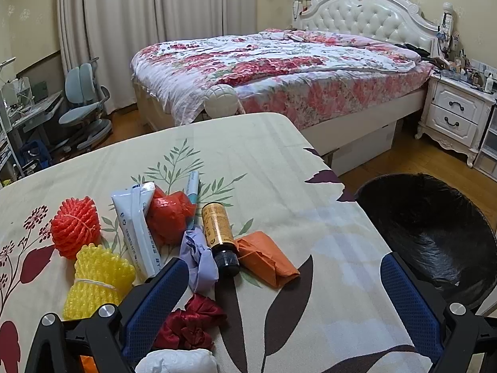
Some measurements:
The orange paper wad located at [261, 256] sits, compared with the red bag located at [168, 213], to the right in the photo.
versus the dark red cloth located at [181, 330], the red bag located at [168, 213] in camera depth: farther
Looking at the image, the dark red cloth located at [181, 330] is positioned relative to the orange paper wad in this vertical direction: down.
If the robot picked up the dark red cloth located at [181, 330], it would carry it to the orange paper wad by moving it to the right in the frame.
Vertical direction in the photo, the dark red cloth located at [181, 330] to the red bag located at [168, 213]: up.
